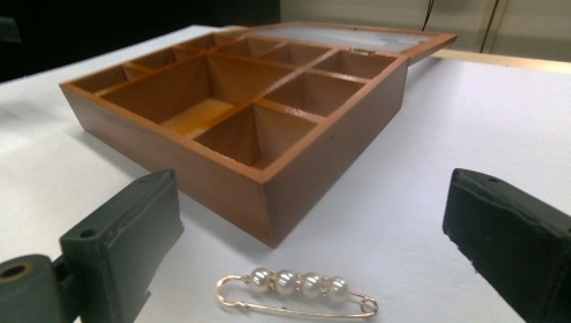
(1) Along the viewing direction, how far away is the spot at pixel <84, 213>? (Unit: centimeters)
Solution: 20.3 cm
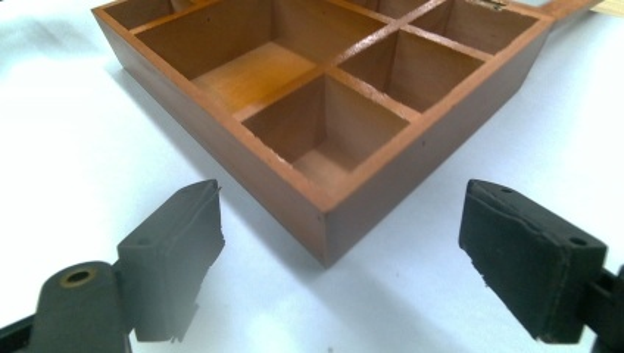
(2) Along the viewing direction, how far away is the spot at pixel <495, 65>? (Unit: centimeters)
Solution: 16.0 cm
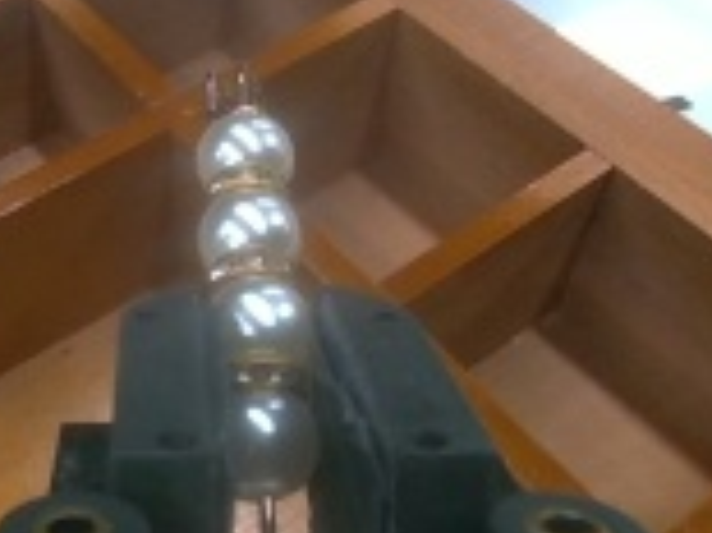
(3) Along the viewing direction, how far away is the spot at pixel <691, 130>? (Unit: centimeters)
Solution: 22.0 cm
